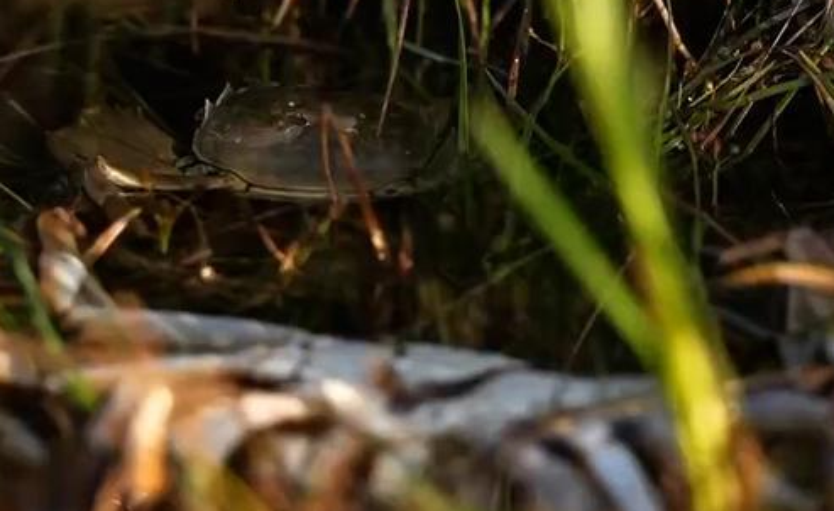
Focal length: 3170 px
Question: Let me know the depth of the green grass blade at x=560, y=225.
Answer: I'd say 55.0 centimetres.

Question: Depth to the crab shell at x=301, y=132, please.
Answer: 75.6 centimetres from the camera.

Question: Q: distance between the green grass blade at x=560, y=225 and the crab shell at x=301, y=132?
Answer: approx 21.4 centimetres

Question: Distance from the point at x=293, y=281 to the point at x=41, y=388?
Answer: Best guess: 8.2 centimetres.

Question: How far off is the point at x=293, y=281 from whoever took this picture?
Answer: Estimated at 68.2 centimetres.

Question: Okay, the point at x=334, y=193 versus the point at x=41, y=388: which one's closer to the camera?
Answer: the point at x=41, y=388

